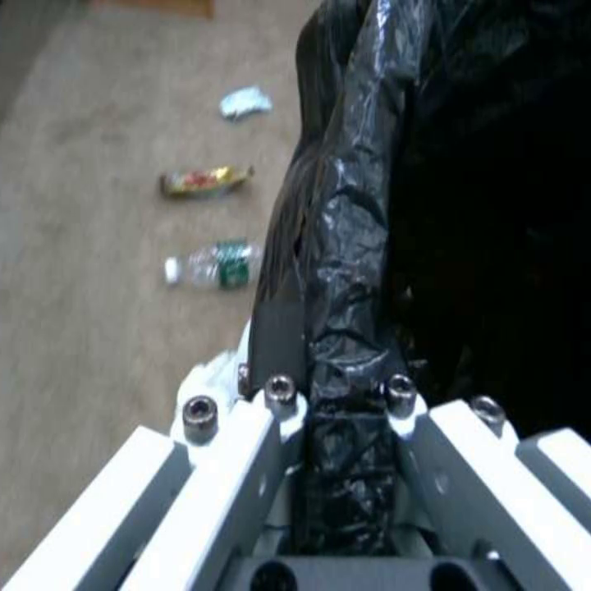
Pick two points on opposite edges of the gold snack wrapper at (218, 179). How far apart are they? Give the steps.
Real span ~ 18.8 cm
Endpoints: (161, 187), (250, 176)
Apparent span = sqrt((250 - 161)**2 + (187 - 176)**2) = 90 px
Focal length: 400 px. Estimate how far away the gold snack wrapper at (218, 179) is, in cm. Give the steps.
Distance from the camera = focal length * real span / apparent span = 400 * 18.8 / 90 = 83.6 cm
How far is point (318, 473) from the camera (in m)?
0.091
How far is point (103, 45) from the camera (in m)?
1.097
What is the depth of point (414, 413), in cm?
9.5
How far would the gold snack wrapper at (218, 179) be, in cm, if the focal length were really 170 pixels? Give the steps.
Distance from the camera = focal length * real span / apparent span = 170 * 18.8 / 90 = 35.5 cm
